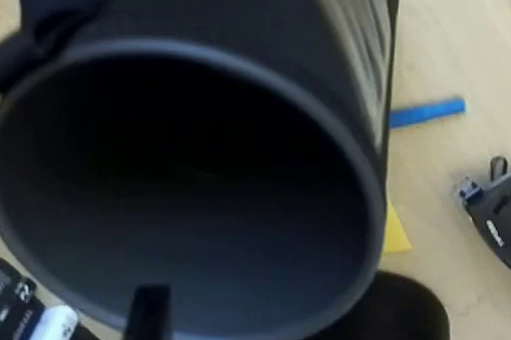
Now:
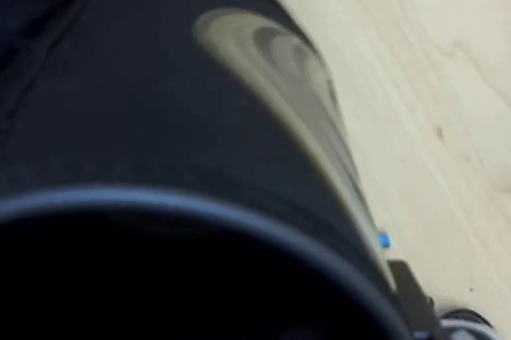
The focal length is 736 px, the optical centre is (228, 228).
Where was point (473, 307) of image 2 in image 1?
out of view
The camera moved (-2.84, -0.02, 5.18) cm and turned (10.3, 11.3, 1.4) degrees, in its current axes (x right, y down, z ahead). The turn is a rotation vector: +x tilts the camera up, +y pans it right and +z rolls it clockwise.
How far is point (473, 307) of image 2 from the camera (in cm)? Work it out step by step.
Match in image 1: out of view, so can't triangulate
Depth by eye: about 33.4 cm
